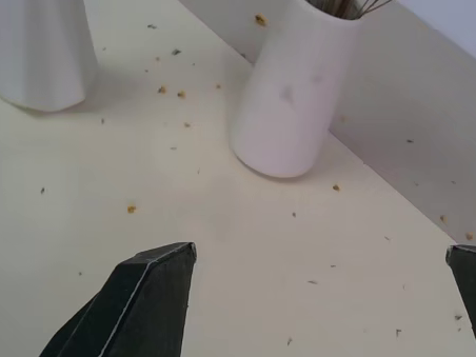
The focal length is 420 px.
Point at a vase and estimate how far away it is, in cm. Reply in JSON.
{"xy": [292, 91], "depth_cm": 29.7}
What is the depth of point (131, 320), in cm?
6.5
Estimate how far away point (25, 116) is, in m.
0.31
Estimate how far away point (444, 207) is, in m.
0.42
